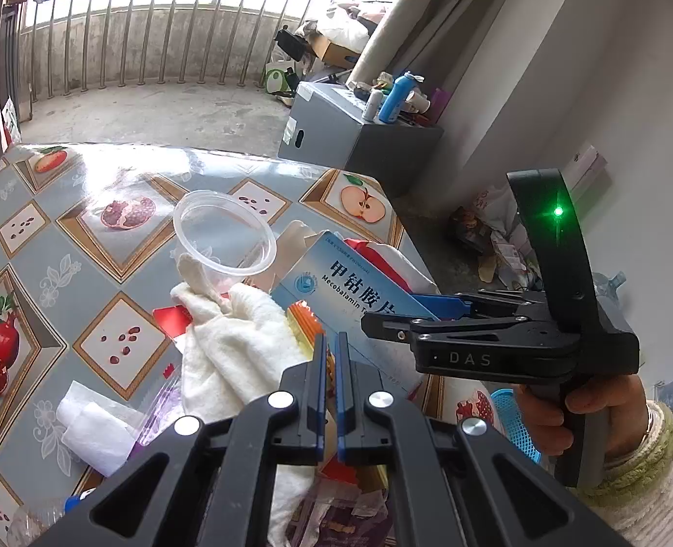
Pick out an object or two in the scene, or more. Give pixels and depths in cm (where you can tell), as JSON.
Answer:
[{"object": "purple bag", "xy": [350, 544]}, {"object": "blue basket", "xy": [511, 417], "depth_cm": 65.6}, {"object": "white cloth", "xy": [233, 339]}, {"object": "yellow-orange snack packet", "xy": [304, 316], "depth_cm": 14.4}, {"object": "blue medicine box", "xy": [355, 285], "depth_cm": 22.4}, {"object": "tissue", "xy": [92, 427]}]

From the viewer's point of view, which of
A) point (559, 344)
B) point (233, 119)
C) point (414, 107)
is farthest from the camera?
point (233, 119)

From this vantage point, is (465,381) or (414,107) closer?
(465,381)

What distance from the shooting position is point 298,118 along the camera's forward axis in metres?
1.02

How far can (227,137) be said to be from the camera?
50.20 inches

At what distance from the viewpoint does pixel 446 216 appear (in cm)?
144.6

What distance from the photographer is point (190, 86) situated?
1552mm

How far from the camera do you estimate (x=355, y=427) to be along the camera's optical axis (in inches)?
2.88

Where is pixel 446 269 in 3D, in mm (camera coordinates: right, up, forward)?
(462, 18, 1203)

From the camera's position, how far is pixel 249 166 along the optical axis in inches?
14.57

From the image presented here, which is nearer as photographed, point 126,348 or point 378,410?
point 378,410

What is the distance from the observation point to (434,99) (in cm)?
104.7

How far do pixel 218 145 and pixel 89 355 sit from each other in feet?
4.21

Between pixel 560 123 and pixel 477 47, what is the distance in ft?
2.16

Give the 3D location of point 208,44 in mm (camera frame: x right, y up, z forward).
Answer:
(-862, 1549, 1441)

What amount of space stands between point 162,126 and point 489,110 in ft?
5.05

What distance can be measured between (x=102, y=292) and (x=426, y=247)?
3.971ft

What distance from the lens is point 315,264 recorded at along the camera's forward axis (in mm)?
227
